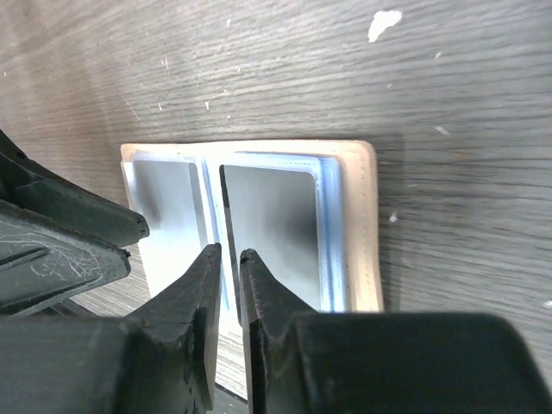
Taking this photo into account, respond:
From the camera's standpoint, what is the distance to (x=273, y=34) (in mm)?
140

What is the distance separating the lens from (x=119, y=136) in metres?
0.218

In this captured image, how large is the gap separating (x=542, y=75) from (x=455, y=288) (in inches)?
2.64

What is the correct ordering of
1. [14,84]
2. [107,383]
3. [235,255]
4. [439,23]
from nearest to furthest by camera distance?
[107,383] → [439,23] → [235,255] → [14,84]

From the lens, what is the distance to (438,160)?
0.396ft

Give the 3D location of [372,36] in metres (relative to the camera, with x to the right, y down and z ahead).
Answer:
(0.030, -0.053, 0.120)

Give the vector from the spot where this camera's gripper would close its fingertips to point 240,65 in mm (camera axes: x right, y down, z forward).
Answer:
(4, -78, 4)

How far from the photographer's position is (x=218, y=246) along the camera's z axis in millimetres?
154

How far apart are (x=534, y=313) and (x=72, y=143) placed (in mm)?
274

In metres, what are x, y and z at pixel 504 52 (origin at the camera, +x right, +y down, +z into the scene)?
(0.059, -0.040, 0.104)

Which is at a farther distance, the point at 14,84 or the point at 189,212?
the point at 14,84

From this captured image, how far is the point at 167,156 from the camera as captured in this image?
0.606ft

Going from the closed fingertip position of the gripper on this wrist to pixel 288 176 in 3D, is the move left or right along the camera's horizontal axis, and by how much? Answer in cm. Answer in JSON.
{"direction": "right", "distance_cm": 2.3}

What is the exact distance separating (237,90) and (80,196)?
10.1 cm

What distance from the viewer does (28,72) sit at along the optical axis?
0.861 feet

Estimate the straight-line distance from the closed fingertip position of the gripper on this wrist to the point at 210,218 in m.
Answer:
0.035

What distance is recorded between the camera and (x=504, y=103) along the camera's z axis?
10.7cm

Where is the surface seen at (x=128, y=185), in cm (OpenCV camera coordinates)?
(-8.7, -1.2, 21.2)

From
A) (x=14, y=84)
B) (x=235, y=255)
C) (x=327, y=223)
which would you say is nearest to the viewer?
(x=327, y=223)

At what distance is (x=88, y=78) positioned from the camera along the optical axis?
218 mm

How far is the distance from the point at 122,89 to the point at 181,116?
0.050 metres

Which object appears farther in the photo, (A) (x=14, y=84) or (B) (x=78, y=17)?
(A) (x=14, y=84)

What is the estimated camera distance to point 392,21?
0.381ft

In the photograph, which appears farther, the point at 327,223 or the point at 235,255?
the point at 235,255

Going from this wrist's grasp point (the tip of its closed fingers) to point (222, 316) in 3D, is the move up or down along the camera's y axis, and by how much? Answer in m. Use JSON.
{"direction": "down", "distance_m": 0.038}

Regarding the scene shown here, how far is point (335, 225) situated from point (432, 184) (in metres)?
0.034

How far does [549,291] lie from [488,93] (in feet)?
0.194
